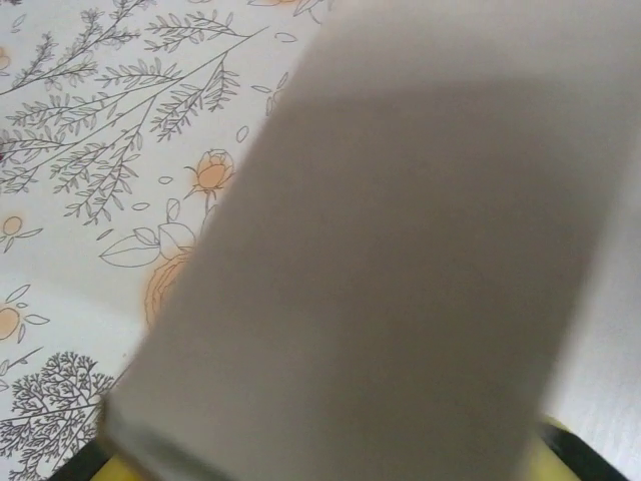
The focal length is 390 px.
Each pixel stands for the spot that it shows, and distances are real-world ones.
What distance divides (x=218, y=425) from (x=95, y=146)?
0.156 meters

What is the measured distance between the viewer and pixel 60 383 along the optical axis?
15.2cm

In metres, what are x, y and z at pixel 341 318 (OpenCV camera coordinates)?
(0.007, 0.030, 0.151)

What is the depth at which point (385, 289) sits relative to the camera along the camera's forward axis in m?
0.153

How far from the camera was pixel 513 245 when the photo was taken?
0.157 m

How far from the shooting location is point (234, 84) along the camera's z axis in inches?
7.23

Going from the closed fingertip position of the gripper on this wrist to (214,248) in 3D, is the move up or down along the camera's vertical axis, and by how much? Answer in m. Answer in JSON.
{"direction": "up", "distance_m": 0.031}

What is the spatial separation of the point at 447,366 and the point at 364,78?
130 mm

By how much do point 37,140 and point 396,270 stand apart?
0.174 metres

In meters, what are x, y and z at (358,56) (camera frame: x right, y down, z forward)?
(0.016, -0.087, 0.184)

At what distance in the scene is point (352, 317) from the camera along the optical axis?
151mm

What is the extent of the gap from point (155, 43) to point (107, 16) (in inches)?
1.28

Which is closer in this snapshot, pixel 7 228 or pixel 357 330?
pixel 357 330

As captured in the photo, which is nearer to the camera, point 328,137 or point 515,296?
point 515,296

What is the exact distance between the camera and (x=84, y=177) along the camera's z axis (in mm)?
174

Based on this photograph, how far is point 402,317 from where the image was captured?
0.150 m

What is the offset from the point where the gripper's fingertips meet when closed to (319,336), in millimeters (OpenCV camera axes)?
(-3, 2, 55)

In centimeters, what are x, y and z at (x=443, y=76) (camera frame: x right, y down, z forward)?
(5.5, -7.5, 17.8)

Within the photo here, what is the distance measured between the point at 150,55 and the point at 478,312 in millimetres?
191

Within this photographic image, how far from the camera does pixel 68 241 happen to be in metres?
0.167

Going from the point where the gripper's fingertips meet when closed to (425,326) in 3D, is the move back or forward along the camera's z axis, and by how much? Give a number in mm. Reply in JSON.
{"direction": "forward", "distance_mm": 55}

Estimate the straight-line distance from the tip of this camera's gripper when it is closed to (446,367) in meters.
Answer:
0.068

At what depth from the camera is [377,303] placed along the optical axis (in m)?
0.152

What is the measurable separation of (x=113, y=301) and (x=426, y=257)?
0.129 metres
